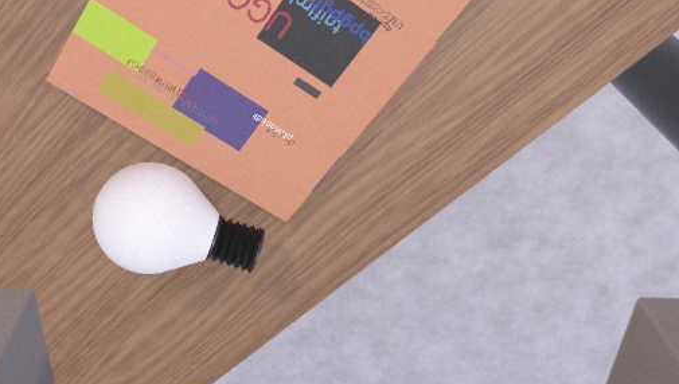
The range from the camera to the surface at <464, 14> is 34.0 centimetres.
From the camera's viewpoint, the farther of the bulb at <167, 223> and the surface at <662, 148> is the surface at <662, 148>.
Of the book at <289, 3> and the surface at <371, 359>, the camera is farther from the surface at <371, 359>.
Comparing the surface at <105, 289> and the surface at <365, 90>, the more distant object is the surface at <105, 289>.
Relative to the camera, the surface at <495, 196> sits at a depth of 142.3 centimetres.
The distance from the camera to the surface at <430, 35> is 33.3 centimetres.
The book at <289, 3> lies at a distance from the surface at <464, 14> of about 8.6 centimetres.
